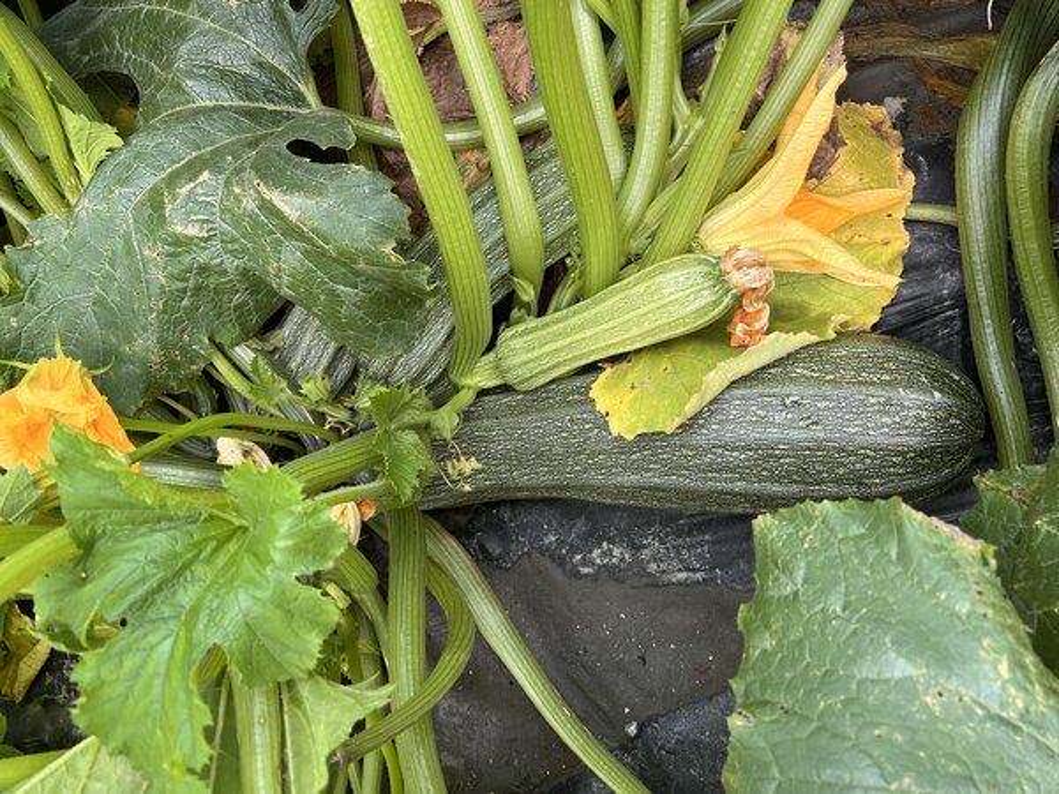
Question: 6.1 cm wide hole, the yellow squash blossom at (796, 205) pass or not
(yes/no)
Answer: No.

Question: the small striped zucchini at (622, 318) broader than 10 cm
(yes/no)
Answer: No.

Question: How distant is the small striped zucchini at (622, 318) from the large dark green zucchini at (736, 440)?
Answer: About 10.5 cm.

